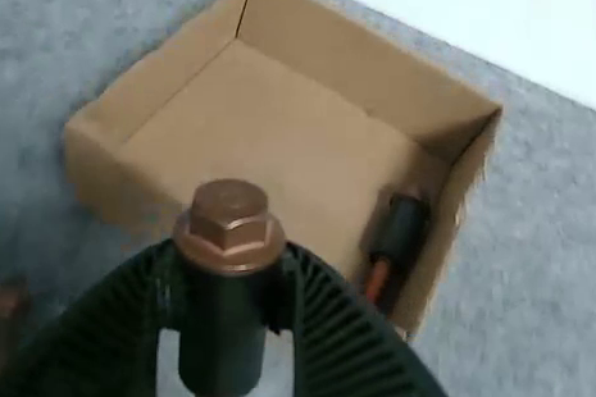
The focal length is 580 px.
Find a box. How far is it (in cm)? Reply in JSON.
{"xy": [273, 91], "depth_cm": 33.0}
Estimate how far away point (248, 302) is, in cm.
11.0
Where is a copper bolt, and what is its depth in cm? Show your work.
Position in the image: (227, 232)
Endpoints: (191, 207), (280, 252)
Size in pixels = √((280 − 191)² + (252 − 207)²) = 100 px
Actual size ≈ 1.9 cm
Distance from the camera = focal length × actual size / size in pixels = 580 × 1.9 / 100 = 11.0 cm
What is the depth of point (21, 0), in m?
0.337
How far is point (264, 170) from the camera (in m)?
0.293
